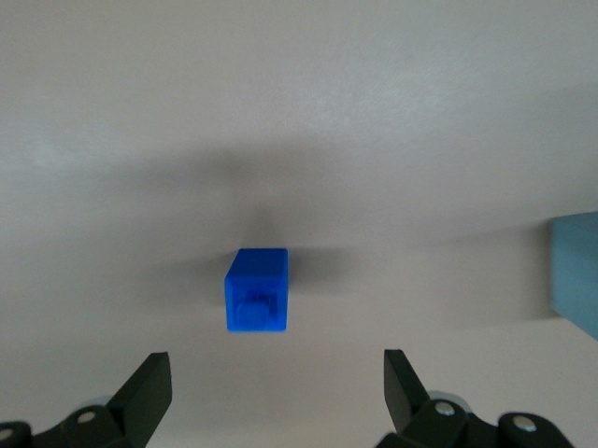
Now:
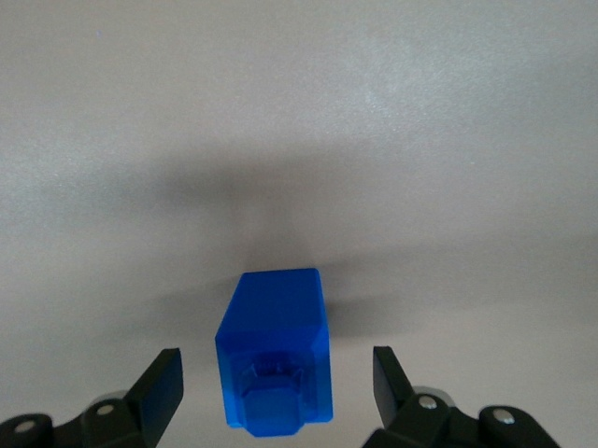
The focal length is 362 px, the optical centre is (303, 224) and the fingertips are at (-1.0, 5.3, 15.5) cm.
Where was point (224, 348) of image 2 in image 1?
[229, 283]
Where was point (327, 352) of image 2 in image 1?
[285, 291]
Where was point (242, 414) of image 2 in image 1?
[236, 318]
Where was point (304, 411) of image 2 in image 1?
[269, 320]
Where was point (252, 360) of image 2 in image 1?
[244, 292]
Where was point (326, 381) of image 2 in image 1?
[284, 307]
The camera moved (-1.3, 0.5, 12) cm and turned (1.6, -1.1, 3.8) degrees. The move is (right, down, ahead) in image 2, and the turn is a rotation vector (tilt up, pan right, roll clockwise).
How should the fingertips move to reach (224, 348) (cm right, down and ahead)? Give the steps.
In image 1: (229, 283)
Lens distortion: small
With the camera's turn undone = (229, 283) rotated by (-1.6, 1.1, -3.8) degrees = (240, 298)
Shift in y = 298 - 348 = -50 px
Pixels from centre = 298 - 224 = 74 px
Depth = (focal length * move down - pixels from centre * move ahead) / shift = (362 * 0.5 - 74 * 12) / (-50) = (181 - 888) / (-50) = -707 / (-50) = 14.1 cm
Right of the camera = (x - centre x) * depth / focal length = (224 - 303) * 14.1 / 362 = -3.1 cm
Down from the camera = (y - centre y) * depth / focal length = (348 - 224) * 14.1 / 362 = 4.8 cm
From the fingertips = (right, down, depth) - fingertips = (-3.1, 4.8, 14.1) - (-1.0, 5.3, 15.5) = (-2.1, -0.5, -1.4) cm
If I closed now, would that point be between the fingertips? maybe
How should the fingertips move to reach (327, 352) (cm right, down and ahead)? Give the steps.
In image 1: (285, 291)
Lens distortion: small
With the camera's turn undone = (285, 291) rotated by (-1.6, 1.1, -3.8) degrees = (297, 302)
Shift in y = 302 - 352 = -50 px
Pixels from centre = 302 - 224 = 78 px
Depth = (focal length * move down - pixels from centre * move ahead) / shift = (362 * 0.5 - 78 * 12) / (-50) = (181 - 936) / (-50) = -755 / (-50) = 15.1 cm
Right of the camera = (x - centre x) * depth / focal length = (327 - 303) * 15.1 / 362 = 1.0 cm
Down from the camera = (y - centre y) * depth / focal length = (352 - 224) * 15.1 / 362 = 5.3 cm
From the fingertips = (right, down, depth) - fingertips = (1.0, 5.3, 15.1) - (-1.0, 5.3, 15.5) = (2.0, 0.0, -0.4) cm
If I closed now, would that point be between the fingertips? yes
